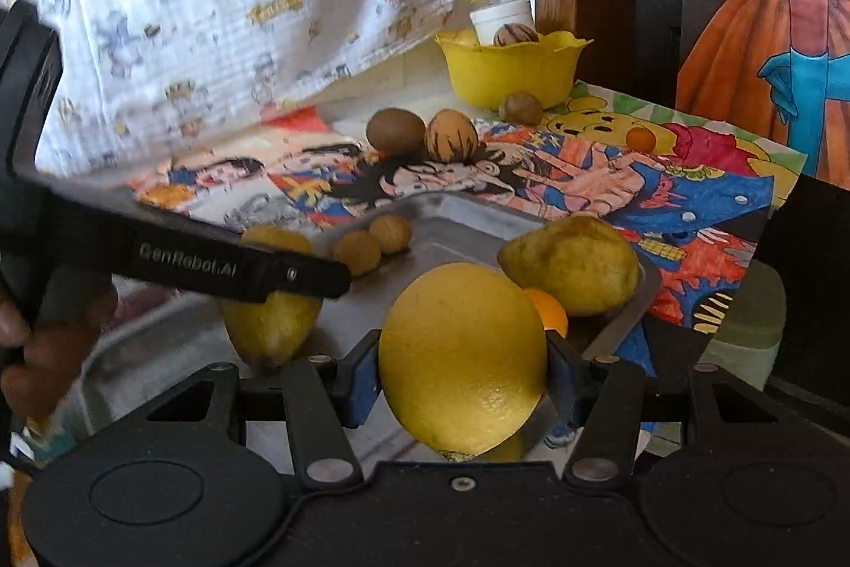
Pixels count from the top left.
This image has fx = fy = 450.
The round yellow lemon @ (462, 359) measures 4.7 centimeters across.
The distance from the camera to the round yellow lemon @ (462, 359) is 10.6 centimeters.
